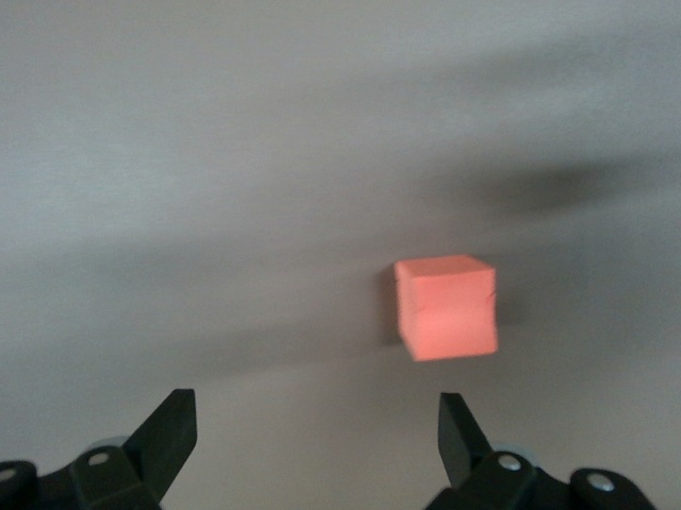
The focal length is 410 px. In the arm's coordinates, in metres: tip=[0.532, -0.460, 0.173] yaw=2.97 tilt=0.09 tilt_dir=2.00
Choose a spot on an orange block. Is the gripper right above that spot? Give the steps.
Orange block: at (447, 308)
Where the gripper would land: (320, 300)
Offset right in the picture: about 0.088 m
Offset up in the picture: about 0.007 m
Picture right, in the arm's axes = (cos(yaw), sin(yaw)) = (cos(2.97), sin(2.97)) = (-0.985, 0.171)
Picture up, in the arm's axes = (-sin(yaw), cos(yaw)) = (-0.171, -0.985)
Move = offset right * picture right + offset up * picture up = 0.088 * (-0.985, 0.171) + 0.007 * (-0.171, -0.985) = (-0.088, 0.008) m
Goal = tip + move = (0.532, -0.460) + (-0.088, 0.008) = (0.444, -0.452) m
Distance to move = sqrt((-0.088)^2 + 0.008^2) = 0.088 m
Lined up (within 0.02 m)? 0.088 >= 0.02, so no
